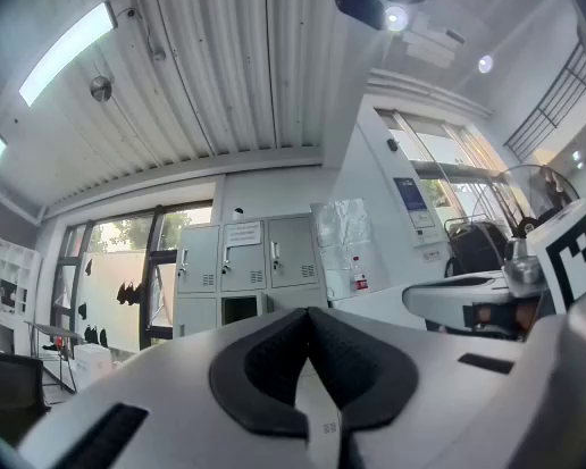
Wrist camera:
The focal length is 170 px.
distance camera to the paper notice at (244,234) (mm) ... 1061
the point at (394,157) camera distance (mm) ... 1943
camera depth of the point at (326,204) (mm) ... 1222
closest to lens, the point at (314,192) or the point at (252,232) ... point at (252,232)
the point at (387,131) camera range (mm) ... 2201
